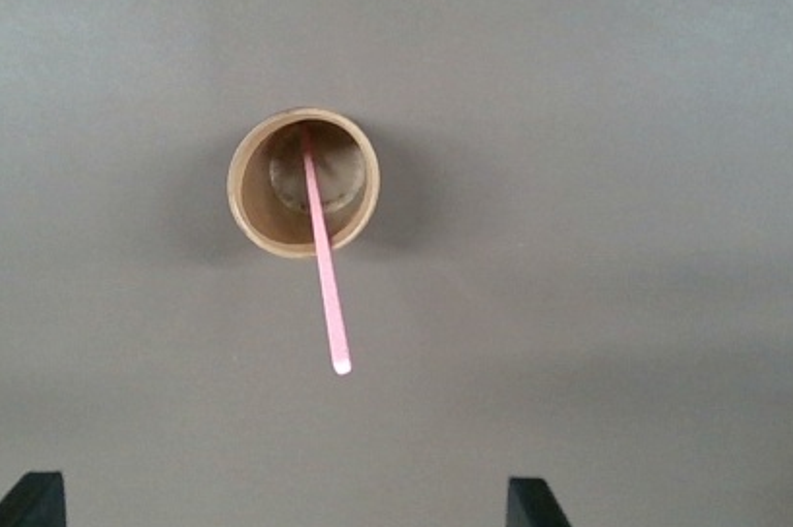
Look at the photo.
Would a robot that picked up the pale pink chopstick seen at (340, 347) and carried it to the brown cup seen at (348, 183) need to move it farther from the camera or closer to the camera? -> farther
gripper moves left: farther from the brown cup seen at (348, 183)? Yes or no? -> yes
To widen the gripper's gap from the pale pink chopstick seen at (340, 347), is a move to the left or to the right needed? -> left
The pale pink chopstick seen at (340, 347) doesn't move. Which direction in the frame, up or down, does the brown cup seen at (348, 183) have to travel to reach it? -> down
